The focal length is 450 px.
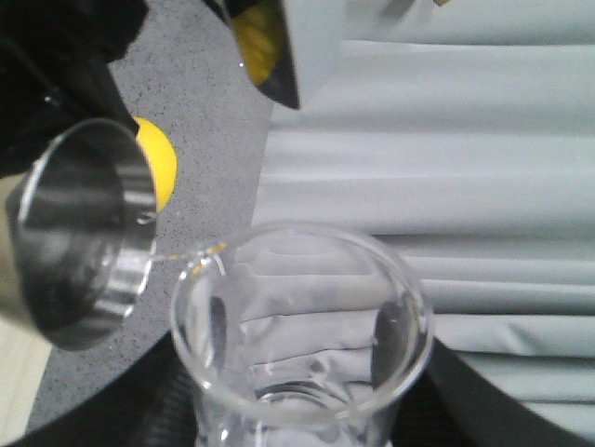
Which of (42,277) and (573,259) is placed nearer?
(42,277)

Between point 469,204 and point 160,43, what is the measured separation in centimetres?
42.0

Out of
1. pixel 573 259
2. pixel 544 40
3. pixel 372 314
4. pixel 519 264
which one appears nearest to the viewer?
pixel 372 314

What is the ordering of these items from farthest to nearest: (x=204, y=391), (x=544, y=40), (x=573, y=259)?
1. (x=544, y=40)
2. (x=573, y=259)
3. (x=204, y=391)

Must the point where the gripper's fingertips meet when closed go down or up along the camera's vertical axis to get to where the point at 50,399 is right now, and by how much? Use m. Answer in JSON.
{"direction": "down", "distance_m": 0.095}

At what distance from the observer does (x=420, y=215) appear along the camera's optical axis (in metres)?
0.614

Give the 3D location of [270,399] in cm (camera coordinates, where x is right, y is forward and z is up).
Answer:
(-0.9, 13.3, -5.4)

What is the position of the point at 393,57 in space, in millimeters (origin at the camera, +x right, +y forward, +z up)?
(146, 720, 245)

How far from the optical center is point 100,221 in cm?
10.7

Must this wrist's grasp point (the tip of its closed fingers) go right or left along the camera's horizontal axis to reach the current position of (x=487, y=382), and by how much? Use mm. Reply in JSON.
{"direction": "right", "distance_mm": 32}

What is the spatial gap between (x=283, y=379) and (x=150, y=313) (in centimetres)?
32.8

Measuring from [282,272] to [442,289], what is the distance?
1.586ft

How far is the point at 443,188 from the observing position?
615 millimetres

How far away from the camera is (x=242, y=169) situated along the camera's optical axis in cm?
63.3

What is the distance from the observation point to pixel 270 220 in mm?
670

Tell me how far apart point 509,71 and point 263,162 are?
1.260ft

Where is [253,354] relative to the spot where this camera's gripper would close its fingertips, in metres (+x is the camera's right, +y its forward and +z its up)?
(-0.013, 0.005, -0.006)

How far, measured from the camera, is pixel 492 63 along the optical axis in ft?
2.199

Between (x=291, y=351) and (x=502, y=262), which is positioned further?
(x=502, y=262)

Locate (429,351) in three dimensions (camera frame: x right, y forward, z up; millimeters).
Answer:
(25, 89, -27)

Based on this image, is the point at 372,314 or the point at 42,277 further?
the point at 372,314

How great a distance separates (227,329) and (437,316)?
0.489m

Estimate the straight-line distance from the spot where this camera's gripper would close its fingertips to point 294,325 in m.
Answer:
0.004

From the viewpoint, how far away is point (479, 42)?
722 mm

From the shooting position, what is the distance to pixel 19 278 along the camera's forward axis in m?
0.077

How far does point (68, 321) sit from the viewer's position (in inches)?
3.65

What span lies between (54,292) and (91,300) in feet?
0.044
